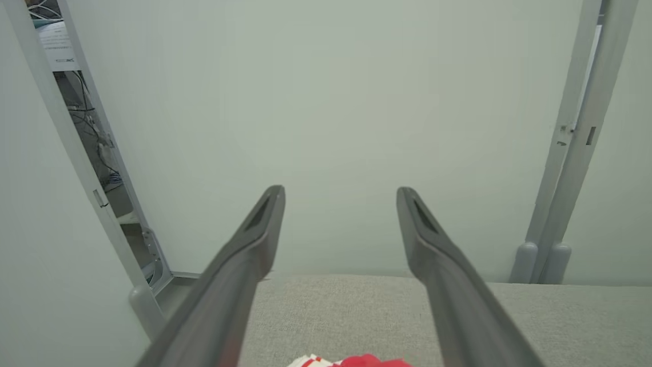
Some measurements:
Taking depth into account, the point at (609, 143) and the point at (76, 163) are 904mm apart.
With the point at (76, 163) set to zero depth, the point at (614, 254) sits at 104mm.
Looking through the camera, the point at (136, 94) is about 609mm away.
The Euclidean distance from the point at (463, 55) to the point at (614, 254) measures 519mm.
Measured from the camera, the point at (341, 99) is 530mm away.
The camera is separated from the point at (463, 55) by 461mm.
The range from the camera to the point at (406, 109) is 514mm.
